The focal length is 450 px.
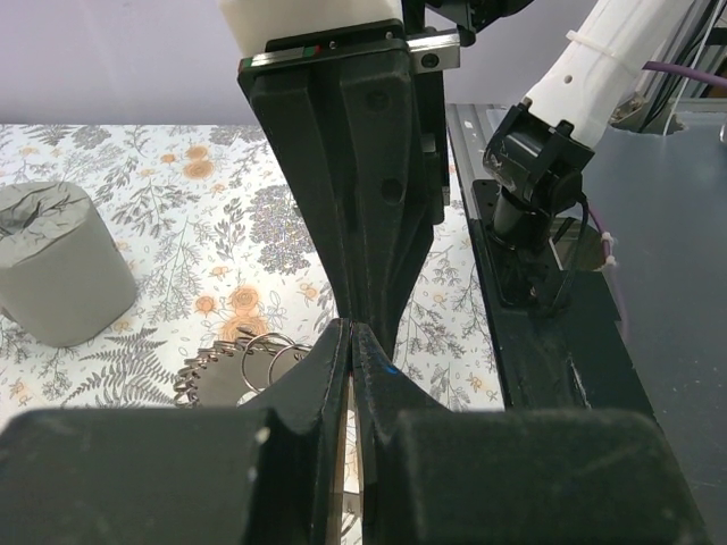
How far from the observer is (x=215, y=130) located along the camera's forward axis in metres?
0.66

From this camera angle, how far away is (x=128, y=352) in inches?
16.20

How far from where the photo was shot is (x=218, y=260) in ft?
1.59

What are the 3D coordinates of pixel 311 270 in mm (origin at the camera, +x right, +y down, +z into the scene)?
(-46, -6, 477)

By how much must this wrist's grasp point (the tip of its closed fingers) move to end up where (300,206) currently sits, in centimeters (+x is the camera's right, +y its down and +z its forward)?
(-1.9, -4.5, 2.2)

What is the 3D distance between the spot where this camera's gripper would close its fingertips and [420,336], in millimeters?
282

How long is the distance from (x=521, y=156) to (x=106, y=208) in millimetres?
480

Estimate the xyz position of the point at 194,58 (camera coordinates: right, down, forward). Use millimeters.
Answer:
(-228, -311, 630)

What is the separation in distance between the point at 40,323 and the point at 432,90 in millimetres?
388

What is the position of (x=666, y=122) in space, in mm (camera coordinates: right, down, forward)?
(455, -226, 643)

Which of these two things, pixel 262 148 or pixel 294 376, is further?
pixel 262 148

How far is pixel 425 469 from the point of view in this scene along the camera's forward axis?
0.102 feet

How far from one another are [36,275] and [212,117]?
426 mm

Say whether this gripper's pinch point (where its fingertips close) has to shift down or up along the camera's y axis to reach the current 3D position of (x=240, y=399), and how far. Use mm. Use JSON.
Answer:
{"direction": "down", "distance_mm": 86}

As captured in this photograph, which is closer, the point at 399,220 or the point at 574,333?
the point at 399,220

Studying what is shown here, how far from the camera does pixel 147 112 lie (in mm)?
692

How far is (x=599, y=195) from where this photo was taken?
21.94 inches

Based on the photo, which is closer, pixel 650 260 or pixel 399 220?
pixel 399 220

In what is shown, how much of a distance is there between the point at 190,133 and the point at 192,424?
700mm

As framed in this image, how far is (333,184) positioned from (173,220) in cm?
42.1

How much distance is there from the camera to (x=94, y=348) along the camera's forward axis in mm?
414

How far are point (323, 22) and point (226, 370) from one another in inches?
12.33

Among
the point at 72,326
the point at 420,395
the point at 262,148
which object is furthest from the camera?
the point at 262,148

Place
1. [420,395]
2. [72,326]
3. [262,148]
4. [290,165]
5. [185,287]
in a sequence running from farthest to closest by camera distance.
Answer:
[262,148] → [185,287] → [72,326] → [290,165] → [420,395]

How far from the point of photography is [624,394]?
381mm

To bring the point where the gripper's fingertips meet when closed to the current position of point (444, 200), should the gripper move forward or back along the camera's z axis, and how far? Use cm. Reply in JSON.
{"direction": "forward", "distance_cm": 6.1}

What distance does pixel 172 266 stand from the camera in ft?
1.58
